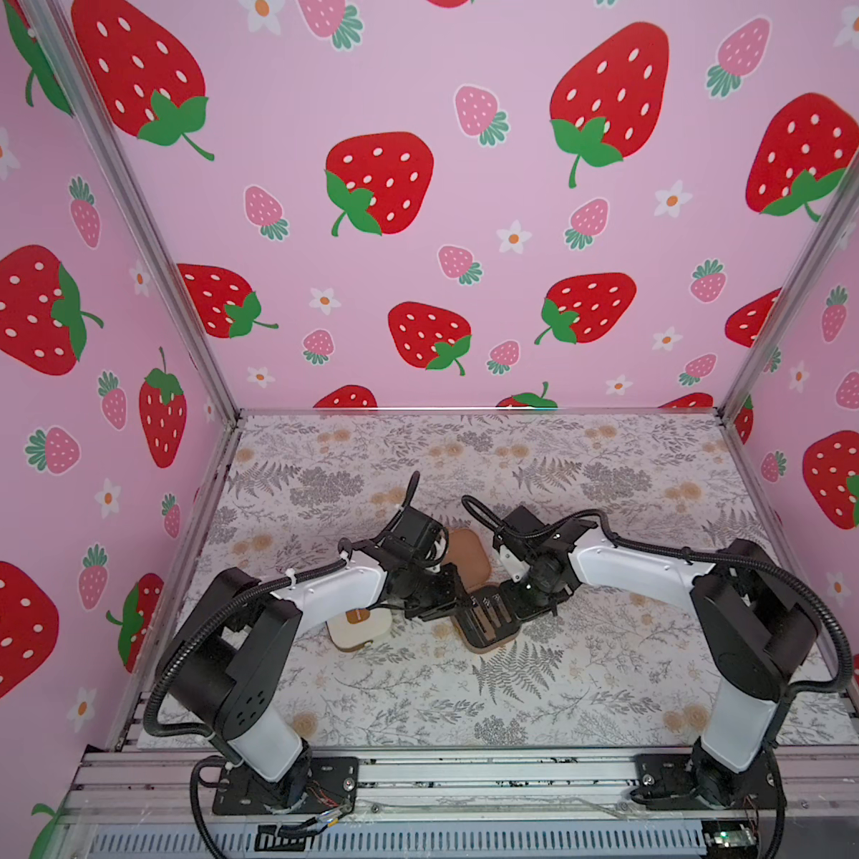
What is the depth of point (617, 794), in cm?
75.0
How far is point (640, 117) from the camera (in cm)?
80.7
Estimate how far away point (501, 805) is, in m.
0.74
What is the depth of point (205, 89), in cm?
77.8
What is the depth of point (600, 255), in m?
0.97
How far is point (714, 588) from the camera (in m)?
0.49
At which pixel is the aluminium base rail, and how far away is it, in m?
(113, 790), 0.760 m
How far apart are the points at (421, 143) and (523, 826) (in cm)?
102.9
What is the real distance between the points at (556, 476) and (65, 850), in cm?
98.6
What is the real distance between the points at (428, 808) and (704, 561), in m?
0.53
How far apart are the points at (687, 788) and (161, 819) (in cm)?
74.1
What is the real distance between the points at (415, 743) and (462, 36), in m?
1.02
